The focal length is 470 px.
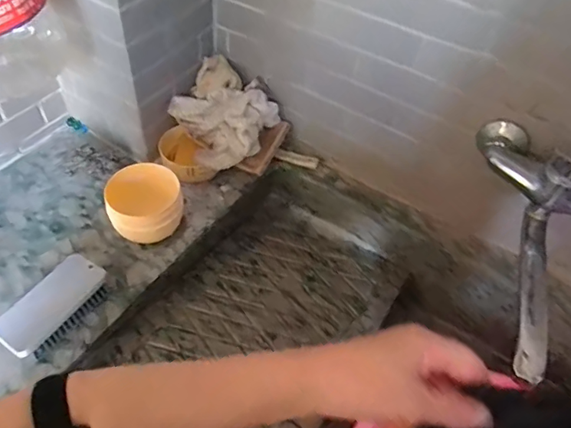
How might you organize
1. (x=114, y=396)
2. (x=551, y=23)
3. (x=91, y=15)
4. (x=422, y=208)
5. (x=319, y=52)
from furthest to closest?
(x=422, y=208), (x=319, y=52), (x=91, y=15), (x=551, y=23), (x=114, y=396)

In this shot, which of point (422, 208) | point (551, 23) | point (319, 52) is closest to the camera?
point (551, 23)

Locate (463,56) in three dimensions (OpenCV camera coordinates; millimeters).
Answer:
(212, -188, 576)

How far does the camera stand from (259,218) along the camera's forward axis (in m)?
0.900

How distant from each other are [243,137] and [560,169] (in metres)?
0.417

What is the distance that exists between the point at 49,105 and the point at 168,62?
220 millimetres

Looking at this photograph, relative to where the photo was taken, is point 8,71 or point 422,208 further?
point 422,208

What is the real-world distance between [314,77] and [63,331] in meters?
0.507

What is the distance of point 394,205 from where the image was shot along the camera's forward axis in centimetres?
77.3

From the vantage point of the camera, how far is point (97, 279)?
58.3cm

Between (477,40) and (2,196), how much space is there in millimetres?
686

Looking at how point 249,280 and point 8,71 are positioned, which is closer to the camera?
point 8,71

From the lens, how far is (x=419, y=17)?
579 millimetres

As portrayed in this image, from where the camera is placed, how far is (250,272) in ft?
2.562

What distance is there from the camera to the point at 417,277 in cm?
82.1

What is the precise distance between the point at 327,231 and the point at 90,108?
1.580 feet

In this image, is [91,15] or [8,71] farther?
[91,15]

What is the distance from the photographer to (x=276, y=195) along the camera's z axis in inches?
34.92

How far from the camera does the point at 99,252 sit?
2.136ft

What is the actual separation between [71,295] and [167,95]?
34.9 cm

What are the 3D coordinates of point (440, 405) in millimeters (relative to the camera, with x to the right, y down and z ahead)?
(98, 123, 306)

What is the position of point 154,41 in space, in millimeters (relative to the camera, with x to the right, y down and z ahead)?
(-191, -251, 671)

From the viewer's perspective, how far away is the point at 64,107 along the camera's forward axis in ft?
2.563
